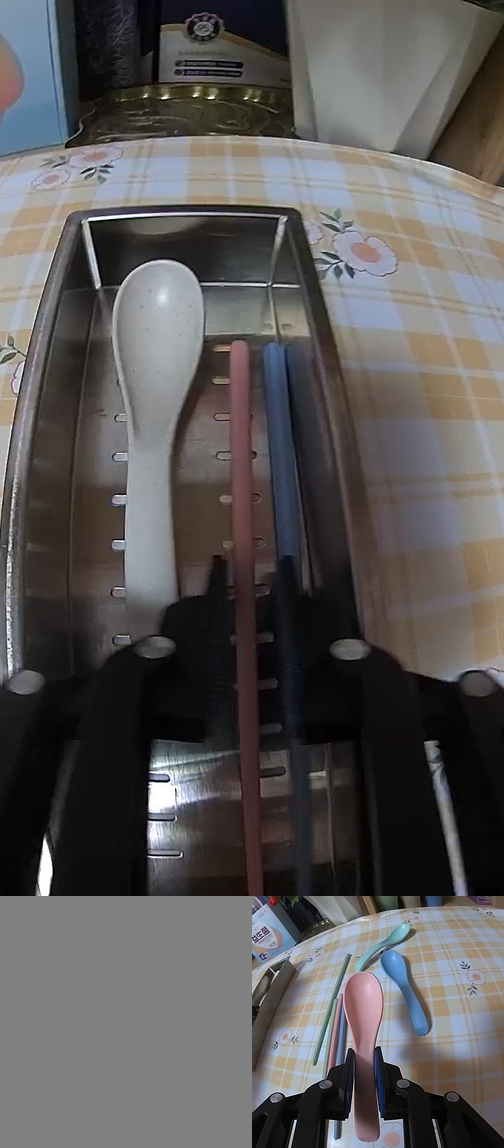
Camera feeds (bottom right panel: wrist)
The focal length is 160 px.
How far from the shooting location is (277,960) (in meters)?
0.464

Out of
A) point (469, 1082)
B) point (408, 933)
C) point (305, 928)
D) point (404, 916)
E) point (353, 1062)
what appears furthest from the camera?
point (305, 928)

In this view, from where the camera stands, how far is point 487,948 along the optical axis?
21.6 cm

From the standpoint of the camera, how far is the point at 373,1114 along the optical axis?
0.095 meters

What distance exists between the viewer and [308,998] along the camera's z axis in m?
0.277

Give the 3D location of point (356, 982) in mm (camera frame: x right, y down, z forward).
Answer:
(-20, -36, 145)

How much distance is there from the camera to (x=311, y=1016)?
249 millimetres

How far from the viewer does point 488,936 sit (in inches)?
9.05

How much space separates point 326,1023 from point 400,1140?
0.610ft

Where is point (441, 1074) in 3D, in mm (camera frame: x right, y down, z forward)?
(66, 55, 151)

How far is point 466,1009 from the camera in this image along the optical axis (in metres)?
0.178

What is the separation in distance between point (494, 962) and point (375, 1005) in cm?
22.1

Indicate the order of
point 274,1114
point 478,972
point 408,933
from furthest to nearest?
1. point 408,933
2. point 478,972
3. point 274,1114

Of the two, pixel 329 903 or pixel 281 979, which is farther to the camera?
pixel 329 903

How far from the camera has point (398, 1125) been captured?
0.136 m

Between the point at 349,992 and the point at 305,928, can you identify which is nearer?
the point at 349,992

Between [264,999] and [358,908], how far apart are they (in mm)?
355

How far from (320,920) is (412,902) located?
0.465m

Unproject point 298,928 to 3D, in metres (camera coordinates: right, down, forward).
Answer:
(-0.348, -0.420, 0.563)

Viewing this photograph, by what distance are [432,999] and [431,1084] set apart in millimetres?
106

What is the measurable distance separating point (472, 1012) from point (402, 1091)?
15.0cm

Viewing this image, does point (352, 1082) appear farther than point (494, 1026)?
No

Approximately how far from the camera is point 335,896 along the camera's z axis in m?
0.318
